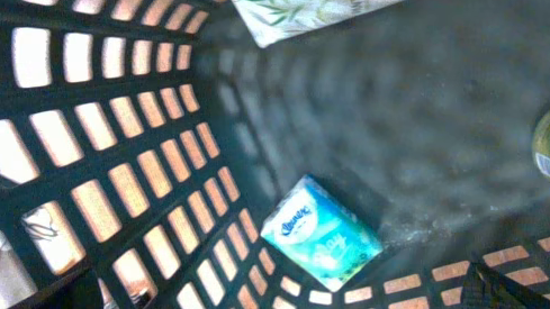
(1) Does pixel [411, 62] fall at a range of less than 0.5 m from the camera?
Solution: yes
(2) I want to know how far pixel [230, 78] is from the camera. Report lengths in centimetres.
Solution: The camera is 26.9 cm from pixel [230, 78].
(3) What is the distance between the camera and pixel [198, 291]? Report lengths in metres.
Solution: It's 0.199 m away.
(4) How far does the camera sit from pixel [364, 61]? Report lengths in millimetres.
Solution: I'd estimate 249 mm.
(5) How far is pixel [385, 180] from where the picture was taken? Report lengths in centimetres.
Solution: Looks like 26.9 cm.
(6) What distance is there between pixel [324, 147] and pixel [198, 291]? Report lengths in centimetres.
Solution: roughly 13.3 cm
